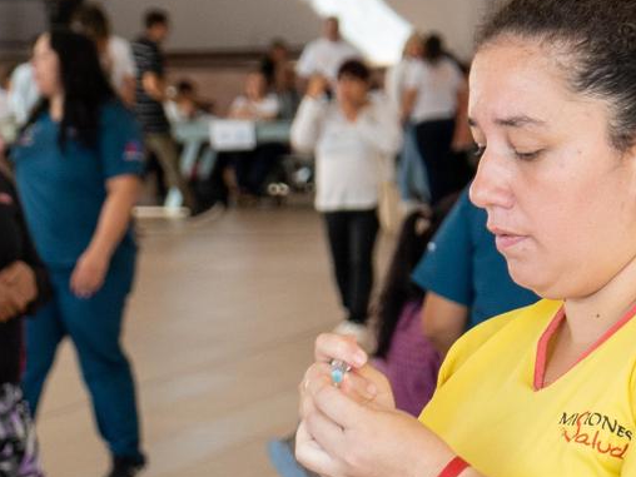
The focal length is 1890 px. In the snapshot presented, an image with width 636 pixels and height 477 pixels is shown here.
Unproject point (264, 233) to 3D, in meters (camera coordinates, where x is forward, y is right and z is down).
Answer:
(15.82, -0.44, -0.04)

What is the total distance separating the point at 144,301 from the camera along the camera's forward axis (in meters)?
11.7

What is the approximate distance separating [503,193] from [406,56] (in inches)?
605

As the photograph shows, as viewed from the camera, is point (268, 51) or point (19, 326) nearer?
point (19, 326)

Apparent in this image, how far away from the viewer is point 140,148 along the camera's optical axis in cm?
652

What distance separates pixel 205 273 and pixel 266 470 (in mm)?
6021

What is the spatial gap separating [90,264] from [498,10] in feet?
15.8

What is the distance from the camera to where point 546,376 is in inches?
63.5

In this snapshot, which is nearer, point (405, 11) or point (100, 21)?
point (100, 21)

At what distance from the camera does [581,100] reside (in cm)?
150

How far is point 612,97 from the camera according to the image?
1.50 meters

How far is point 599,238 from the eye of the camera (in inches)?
60.6

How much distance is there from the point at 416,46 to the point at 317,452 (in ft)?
50.2

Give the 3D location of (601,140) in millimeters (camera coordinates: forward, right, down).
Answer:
(1502, 226, -78)

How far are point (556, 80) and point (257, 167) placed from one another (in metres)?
16.9

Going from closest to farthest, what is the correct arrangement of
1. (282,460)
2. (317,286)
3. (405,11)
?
(282,460) < (317,286) < (405,11)

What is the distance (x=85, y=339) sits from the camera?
660cm

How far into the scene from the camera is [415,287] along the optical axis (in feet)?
13.4

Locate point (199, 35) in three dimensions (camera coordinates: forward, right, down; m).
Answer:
(22.24, -1.35, -2.34)

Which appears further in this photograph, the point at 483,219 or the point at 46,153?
the point at 46,153

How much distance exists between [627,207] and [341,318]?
9239 millimetres

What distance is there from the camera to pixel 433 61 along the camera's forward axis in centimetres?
1560

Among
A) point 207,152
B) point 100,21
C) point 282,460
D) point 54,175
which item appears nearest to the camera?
point 282,460
